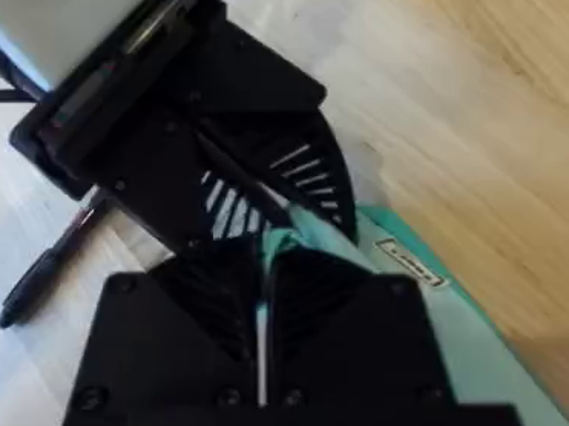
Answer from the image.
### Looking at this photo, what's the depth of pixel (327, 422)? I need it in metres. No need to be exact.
0.10 m

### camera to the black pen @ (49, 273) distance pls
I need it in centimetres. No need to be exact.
35 cm

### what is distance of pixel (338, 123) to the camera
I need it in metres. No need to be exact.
0.33 m

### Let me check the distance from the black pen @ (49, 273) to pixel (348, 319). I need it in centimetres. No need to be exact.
27 cm

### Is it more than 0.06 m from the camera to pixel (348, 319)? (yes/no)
yes

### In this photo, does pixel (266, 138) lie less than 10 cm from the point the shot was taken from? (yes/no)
no

